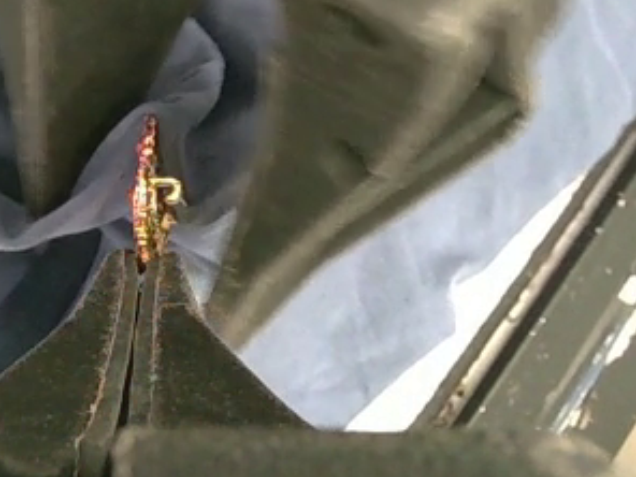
> The point at x=510, y=295 vs the point at x=396, y=359: is the first one farther from the camera?
A: Yes
B: No
A: Yes
> Tell me the distance from the viewpoint to the point at x=523, y=417.
A: 46cm
B: 22cm
A: 46cm
> Find the distance between the point at x=482, y=362 and the camera.
A: 75cm
B: 44cm
B: 44cm
> How far is the point at x=396, y=359 from the point at x=525, y=368?
A: 12cm
B: 35cm
C: 20cm
A: 12cm
